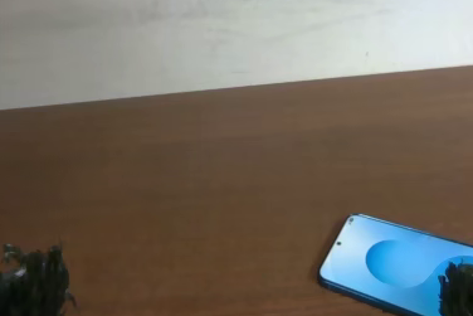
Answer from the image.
Operator: Identify whether the phone is left or right of the gripper in the image.
Robot: Relative to the end effector, the phone falls on the right.
Operator: Estimate depth: the phone. (Unit: centimeters)
Robot: From the lens, the phone is about 30.4 centimetres away.
